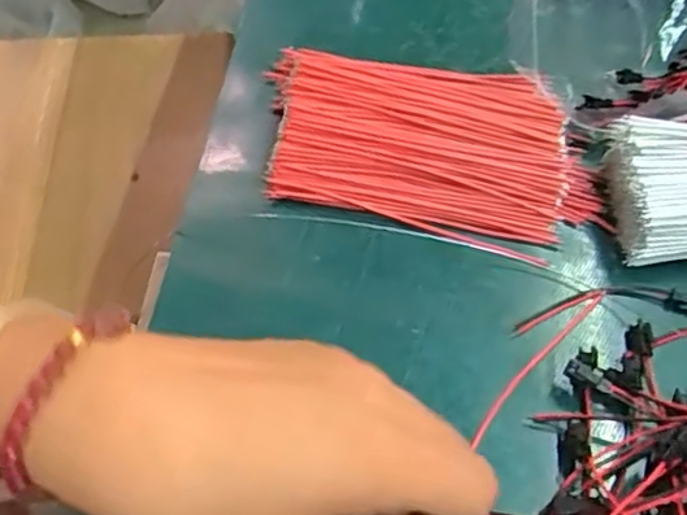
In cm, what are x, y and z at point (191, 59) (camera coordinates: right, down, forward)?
(-14.9, -19.5, 75.5)

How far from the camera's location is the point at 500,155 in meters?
0.388

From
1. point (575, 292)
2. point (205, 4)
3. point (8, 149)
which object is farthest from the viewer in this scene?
point (205, 4)

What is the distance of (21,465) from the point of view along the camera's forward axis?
0.198m

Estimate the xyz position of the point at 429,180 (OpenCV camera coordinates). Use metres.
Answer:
(0.043, -0.039, 0.387)

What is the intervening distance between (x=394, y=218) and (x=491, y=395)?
10.1cm

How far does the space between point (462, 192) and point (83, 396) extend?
9.20 inches

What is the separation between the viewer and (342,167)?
1.274ft

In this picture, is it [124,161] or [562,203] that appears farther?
[124,161]

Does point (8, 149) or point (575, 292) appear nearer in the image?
point (575, 292)

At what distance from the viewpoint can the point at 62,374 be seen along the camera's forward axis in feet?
0.680

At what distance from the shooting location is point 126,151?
710 millimetres

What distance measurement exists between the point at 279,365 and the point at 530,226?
19.9 centimetres

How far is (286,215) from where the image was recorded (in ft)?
1.222

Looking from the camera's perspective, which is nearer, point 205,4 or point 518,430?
point 518,430

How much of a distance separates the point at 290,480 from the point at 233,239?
18.9cm

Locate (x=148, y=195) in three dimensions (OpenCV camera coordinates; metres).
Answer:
(-0.170, -0.054, 0.669)

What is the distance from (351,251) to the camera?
365 mm

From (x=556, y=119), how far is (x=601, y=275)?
8.5 centimetres

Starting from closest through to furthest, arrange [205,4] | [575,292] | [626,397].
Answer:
[626,397]
[575,292]
[205,4]

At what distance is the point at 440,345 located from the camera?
0.345 m

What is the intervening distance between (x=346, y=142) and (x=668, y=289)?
6.73 inches

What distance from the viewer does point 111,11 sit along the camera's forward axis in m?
1.495
